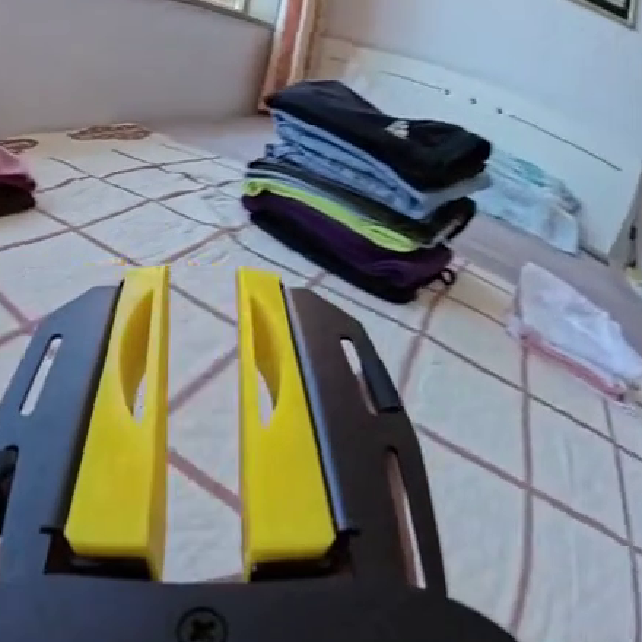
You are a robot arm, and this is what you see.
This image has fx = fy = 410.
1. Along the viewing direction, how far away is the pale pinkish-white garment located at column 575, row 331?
69.1 centimeters
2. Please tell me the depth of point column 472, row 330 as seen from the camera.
65.6 centimeters
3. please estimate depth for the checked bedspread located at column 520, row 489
39.5 centimeters
